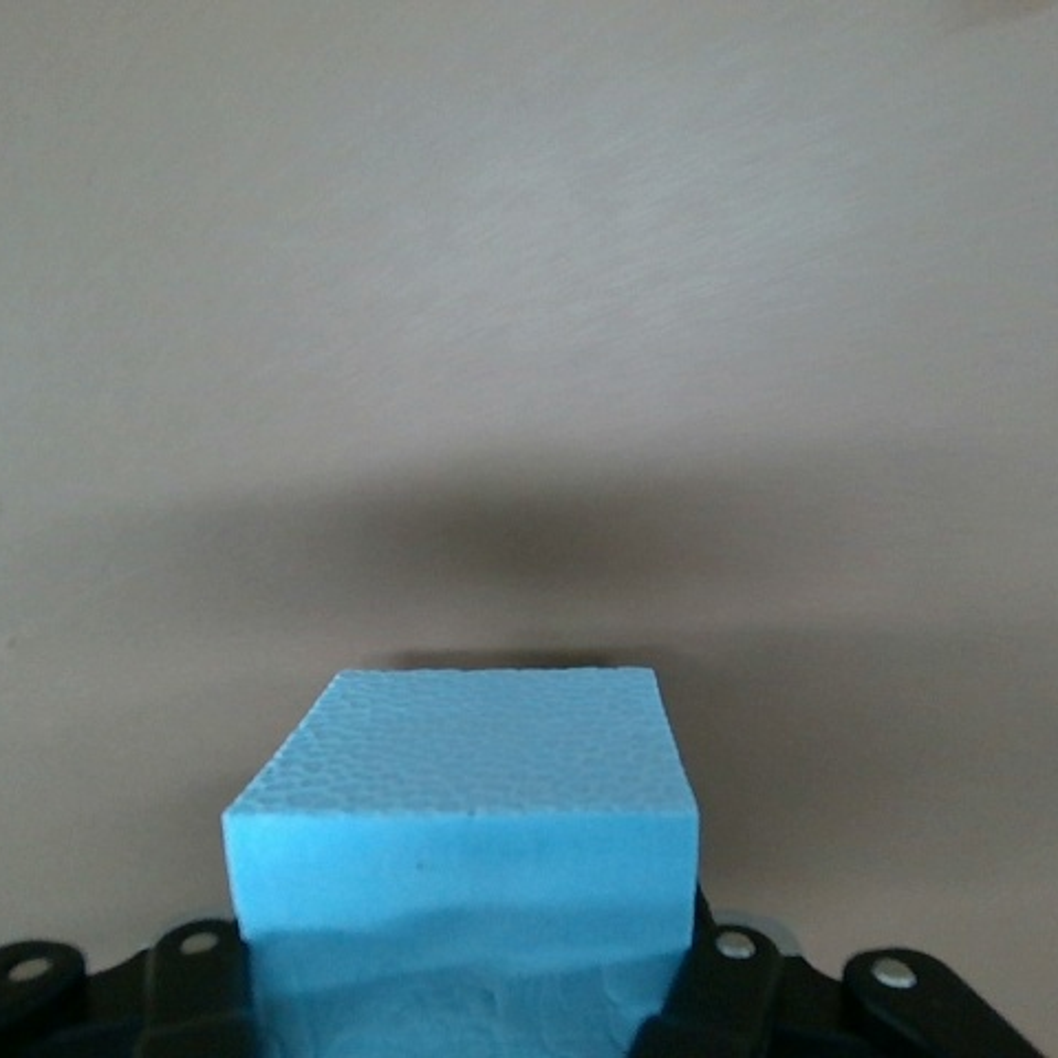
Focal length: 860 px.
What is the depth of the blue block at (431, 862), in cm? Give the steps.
Real size ~ 6.0 cm
Opposite edges: (228, 862), (695, 862)
Size in the image = 695 - 228 = 467 px
Distance = focal length * real size / size in the image = 860 * 6.0 / 467 = 11.0 cm
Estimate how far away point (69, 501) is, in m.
0.179
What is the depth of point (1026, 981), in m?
0.198
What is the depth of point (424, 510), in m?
0.177
